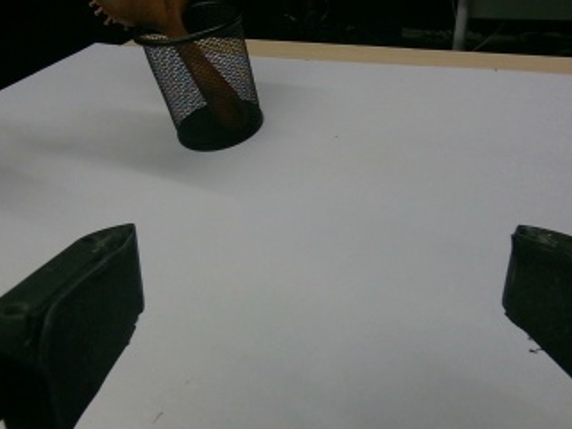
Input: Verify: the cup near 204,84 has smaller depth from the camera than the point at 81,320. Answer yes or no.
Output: No
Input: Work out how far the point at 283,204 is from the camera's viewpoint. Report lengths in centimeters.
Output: I'd say 27.6 cm.
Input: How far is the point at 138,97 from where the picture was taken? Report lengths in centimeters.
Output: I'd say 45.1 cm.
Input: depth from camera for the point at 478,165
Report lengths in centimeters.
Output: 27.2 cm from the camera.
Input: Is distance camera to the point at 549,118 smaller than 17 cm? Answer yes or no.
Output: No
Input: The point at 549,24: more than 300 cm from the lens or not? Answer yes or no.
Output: No
